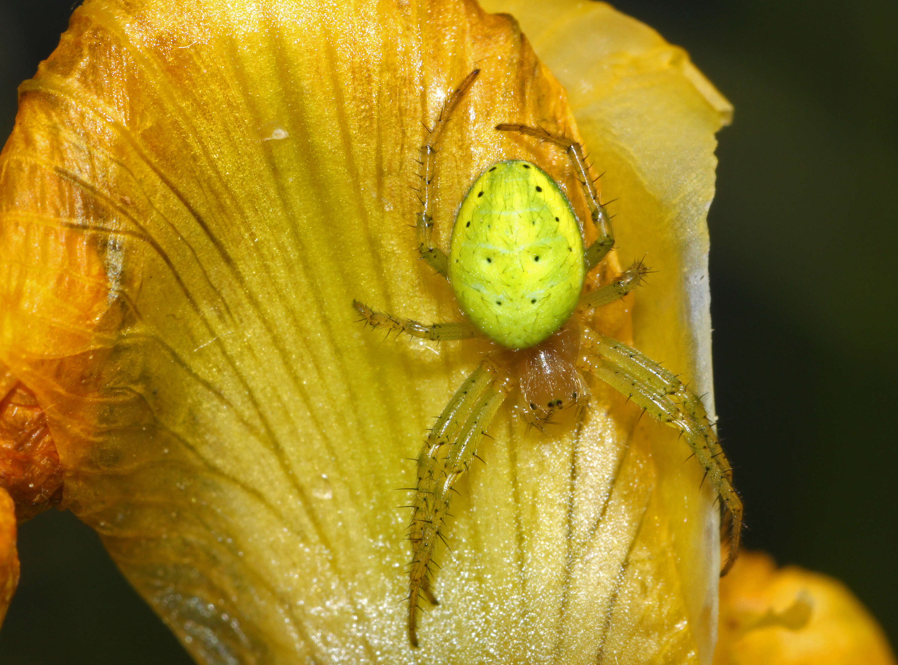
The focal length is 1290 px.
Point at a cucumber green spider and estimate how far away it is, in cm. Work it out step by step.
Pixel: (532, 330)
Edges: (416, 644), (474, 74)
Apparent size = sqrt((474 - 416)^2 + (644 - 74)^2) = 573 px
True size: about 1.6 cm
Depth = focal length * true size / apparent size = 1290 * 1.6 / 573 = 3.6 cm
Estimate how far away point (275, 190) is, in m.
0.033
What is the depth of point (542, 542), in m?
0.033
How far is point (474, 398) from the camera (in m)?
0.036
